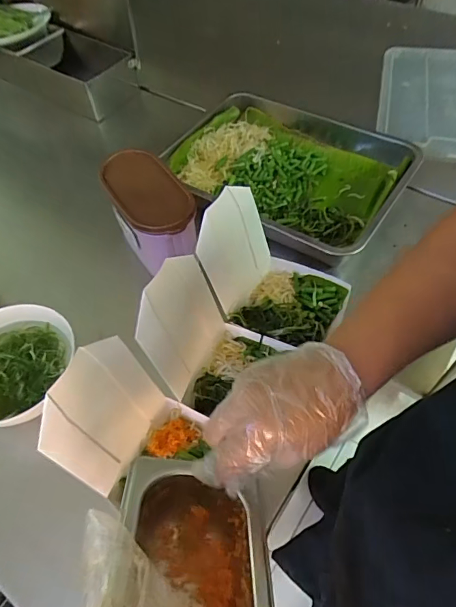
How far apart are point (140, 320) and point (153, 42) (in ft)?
3.99

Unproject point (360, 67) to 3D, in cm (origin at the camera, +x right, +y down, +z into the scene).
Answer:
(37.2, -66.3, 121.2)

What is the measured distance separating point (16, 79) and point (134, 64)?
0.28 meters

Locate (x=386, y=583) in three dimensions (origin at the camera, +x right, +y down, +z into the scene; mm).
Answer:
(102, 180, 278)

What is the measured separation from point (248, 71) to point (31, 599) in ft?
4.40

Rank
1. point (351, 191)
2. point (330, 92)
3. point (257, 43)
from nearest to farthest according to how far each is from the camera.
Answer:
point (351, 191), point (257, 43), point (330, 92)

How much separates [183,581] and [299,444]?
0.528 ft

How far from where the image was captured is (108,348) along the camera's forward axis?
403mm

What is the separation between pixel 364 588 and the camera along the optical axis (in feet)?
1.00

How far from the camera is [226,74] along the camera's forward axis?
1361 mm

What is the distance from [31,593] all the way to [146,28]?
54.99 inches

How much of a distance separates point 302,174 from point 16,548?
2.187 ft

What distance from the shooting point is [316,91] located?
4.299 feet

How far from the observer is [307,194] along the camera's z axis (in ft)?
2.46

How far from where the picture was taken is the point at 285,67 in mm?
1242

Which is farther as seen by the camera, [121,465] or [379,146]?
[379,146]

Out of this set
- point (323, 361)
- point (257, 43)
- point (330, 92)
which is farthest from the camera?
point (330, 92)

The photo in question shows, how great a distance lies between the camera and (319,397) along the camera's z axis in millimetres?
302

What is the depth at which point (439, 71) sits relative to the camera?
3.127 feet

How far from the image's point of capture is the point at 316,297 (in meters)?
0.59

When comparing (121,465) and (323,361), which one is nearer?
(323,361)

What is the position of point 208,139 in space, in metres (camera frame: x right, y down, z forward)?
(-0.035, -0.295, 0.776)

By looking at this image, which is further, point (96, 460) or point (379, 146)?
point (379, 146)
